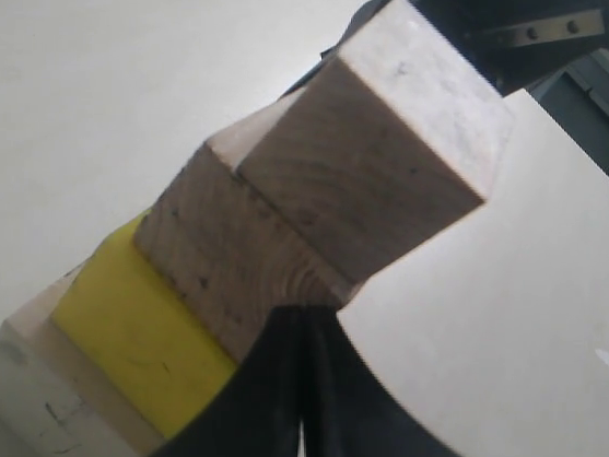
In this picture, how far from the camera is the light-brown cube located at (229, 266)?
Roughly 13.1 cm from the viewpoint.
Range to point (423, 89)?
It's roughly 10.1 cm from the lens.
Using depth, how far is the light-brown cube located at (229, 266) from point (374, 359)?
Around 26.1 cm.
